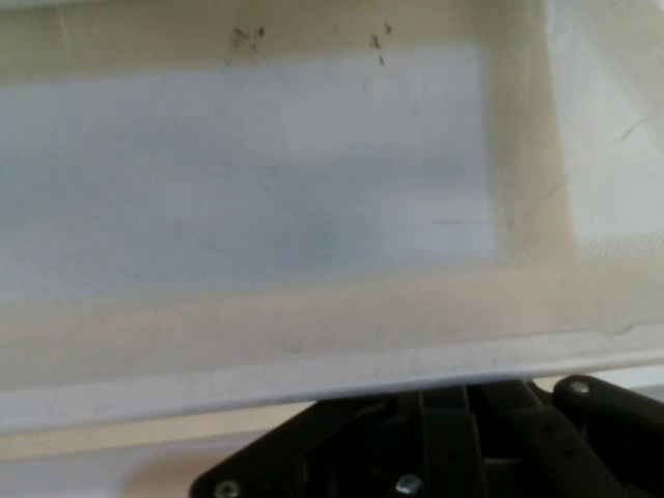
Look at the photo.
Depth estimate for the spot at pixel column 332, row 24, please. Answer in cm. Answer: Approx. 34.5 cm.
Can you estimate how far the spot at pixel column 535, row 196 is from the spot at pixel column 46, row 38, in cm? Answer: Approx. 27.2 cm.
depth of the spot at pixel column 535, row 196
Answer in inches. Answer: Approx. 12.5 in.
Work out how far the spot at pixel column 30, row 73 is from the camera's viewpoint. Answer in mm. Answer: Approx. 337 mm.
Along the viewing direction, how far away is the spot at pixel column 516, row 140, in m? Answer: Approx. 0.326 m.
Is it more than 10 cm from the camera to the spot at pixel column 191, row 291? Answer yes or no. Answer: Yes.
